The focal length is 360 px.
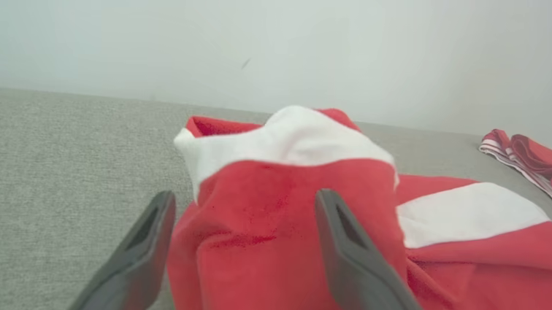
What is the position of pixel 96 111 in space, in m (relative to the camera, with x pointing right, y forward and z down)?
(-0.146, 0.279, -0.035)

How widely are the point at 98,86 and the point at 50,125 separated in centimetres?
21.8

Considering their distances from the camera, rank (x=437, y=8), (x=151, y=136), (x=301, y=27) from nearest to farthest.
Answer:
1. (x=151, y=136)
2. (x=301, y=27)
3. (x=437, y=8)

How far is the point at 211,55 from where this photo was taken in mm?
473

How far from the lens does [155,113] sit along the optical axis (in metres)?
0.306

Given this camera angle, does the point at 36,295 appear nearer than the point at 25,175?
Yes

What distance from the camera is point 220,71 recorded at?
0.490 meters

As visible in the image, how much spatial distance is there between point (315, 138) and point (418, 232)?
0.301ft

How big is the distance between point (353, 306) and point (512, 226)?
0.532ft

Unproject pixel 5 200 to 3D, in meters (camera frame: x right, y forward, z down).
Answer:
(-0.140, 0.170, 0.023)

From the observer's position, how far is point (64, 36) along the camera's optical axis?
392 millimetres

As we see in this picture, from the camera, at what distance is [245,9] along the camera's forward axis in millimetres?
455

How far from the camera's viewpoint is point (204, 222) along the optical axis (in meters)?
0.116

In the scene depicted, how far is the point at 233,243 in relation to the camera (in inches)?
4.51

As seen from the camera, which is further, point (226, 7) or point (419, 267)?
point (226, 7)

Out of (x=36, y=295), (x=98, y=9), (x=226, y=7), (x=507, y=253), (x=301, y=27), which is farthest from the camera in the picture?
(x=301, y=27)

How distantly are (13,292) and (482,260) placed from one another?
0.216 metres

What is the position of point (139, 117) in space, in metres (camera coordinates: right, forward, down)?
(-0.114, 0.289, -0.031)

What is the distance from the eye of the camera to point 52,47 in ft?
1.288

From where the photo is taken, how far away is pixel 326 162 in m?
0.119

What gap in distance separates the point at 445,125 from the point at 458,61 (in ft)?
0.426

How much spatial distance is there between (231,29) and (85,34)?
0.177 meters
